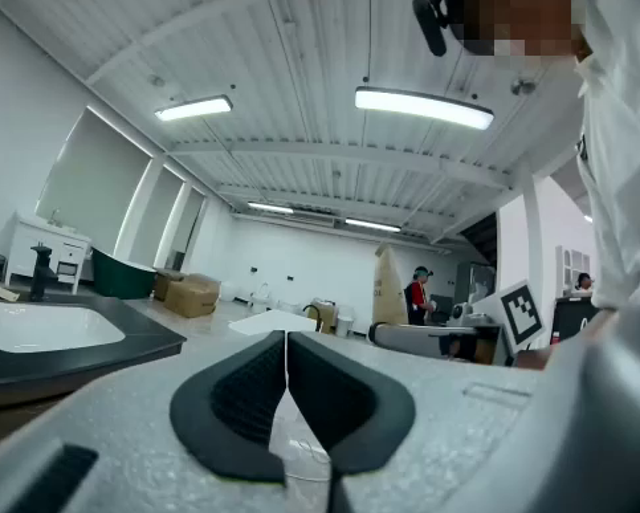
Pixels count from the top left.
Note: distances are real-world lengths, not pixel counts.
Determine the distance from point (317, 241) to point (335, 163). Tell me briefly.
Around 254 cm, point to point.
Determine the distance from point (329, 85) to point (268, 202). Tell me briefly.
Around 343 cm, point to point.
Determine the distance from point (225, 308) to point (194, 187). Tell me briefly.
Around 304 cm, point to point.
